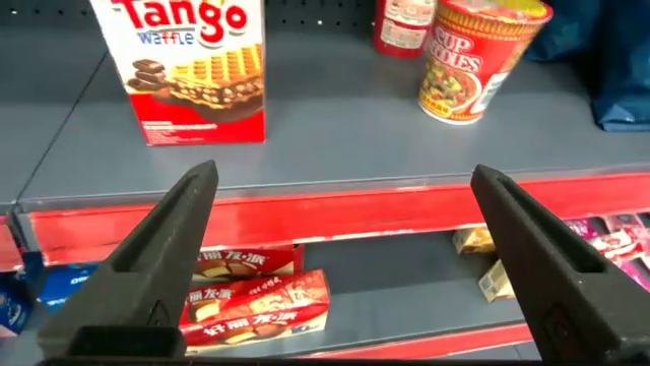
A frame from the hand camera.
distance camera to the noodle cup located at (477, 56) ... 28 centimetres
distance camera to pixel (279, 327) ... 58 centimetres
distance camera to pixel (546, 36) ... 47 centimetres
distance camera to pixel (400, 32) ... 42 centimetres
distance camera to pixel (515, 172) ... 30 centimetres
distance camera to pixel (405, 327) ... 67 centimetres
